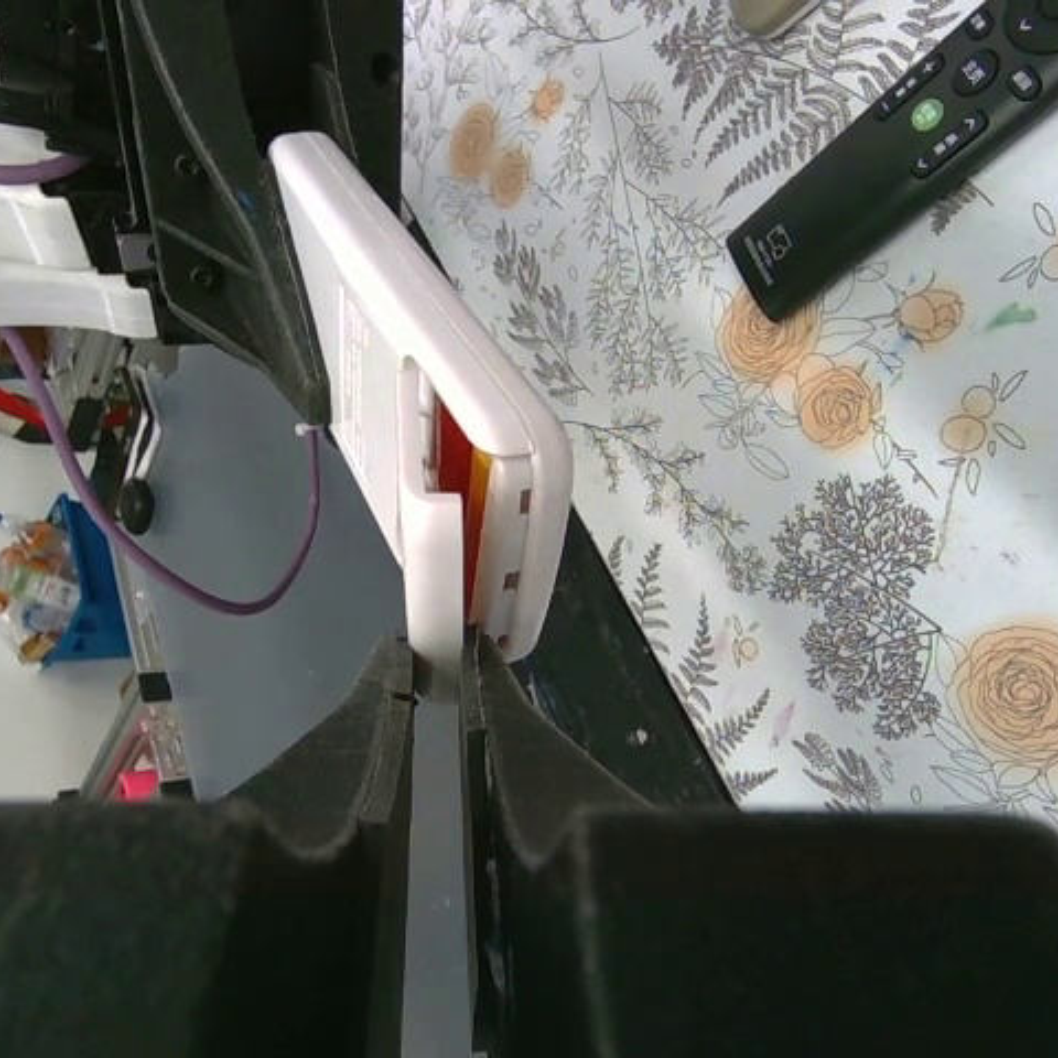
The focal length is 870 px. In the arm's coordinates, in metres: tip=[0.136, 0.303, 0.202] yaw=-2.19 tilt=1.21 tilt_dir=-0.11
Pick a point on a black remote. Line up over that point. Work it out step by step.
Black remote: at (1015, 56)
Where the gripper would land: (939, 632)
Gap right in the image ≈ 0.035 m
Gap up in the image ≈ 0.159 m
Image right, in the arm's axes = (cos(yaw), sin(yaw)) = (cos(-2.19), sin(-2.19)) = (-0.580, -0.814)
Image up, in the arm's axes = (-sin(yaw), cos(yaw)) = (0.814, -0.580)
Move = gap right × image right + gap up × image up = 0.035 × (-0.580, -0.814) + 0.159 × (0.814, -0.580) = (0.109, -0.121) m
Goal = tip + move = (0.136, 0.303) + (0.109, -0.121) = (0.245, 0.182) m
Length of the move = √(0.109² + (-0.121)²) = 0.163 m
Lined up to begin with (within 0.02 m)? 0.163 ≥ 0.02, so no
